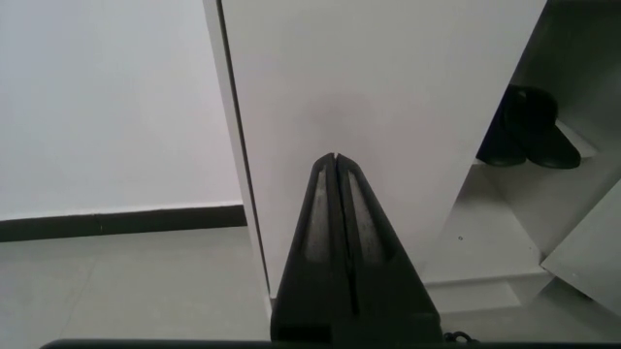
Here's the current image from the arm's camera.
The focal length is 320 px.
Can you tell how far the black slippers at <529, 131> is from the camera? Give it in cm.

43.4 cm.

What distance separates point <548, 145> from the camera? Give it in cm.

41.4 cm.

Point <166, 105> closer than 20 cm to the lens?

No.

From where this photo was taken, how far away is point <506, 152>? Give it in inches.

16.0 in.

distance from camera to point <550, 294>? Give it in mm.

639 mm.

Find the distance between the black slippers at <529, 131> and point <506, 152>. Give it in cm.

6.4 cm.

